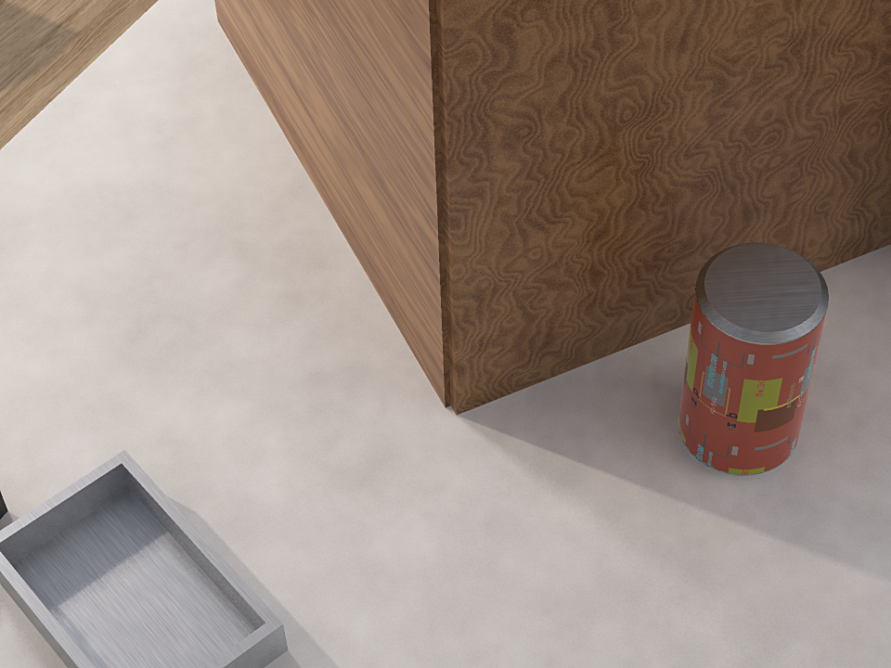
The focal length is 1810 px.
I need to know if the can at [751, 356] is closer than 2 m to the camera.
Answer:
Yes.
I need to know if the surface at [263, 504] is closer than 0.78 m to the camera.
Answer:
No.
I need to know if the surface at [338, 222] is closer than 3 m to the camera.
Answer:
Yes.
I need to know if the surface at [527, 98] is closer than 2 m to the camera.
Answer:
Yes.
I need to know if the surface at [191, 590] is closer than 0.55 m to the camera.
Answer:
No.
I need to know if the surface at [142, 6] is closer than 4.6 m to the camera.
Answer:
Yes.
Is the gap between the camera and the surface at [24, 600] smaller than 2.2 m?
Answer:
Yes.
